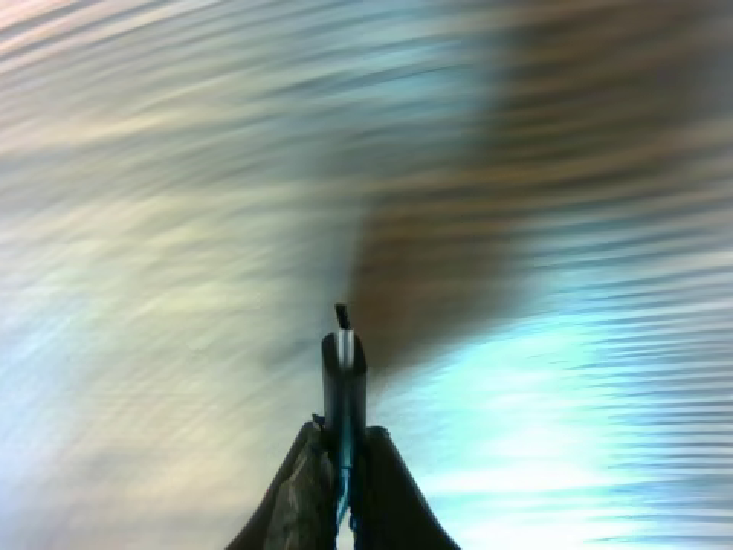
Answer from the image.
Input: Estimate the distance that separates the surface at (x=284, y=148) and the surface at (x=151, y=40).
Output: The real-world distance between the surface at (x=284, y=148) and the surface at (x=151, y=40) is approximately 0.03m.
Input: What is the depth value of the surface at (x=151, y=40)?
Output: From where the picture was taken, the surface at (x=151, y=40) is about 0.08m away.
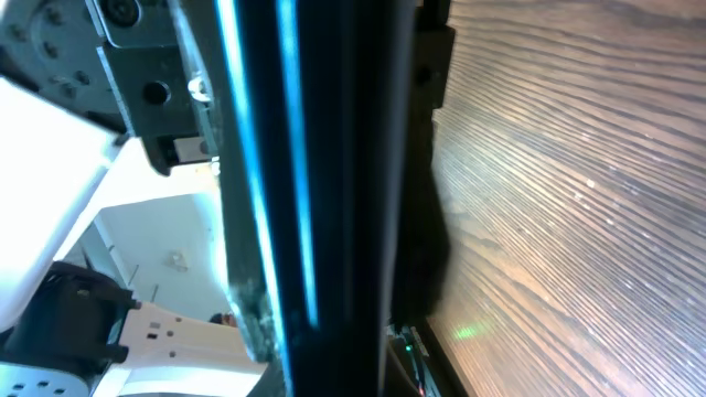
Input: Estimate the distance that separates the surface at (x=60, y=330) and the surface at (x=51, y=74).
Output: The real-world distance between the surface at (x=60, y=330) and the surface at (x=51, y=74) is approximately 0.22m.
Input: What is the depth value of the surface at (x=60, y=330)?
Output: From where the picture was taken, the surface at (x=60, y=330) is about 0.27m away.
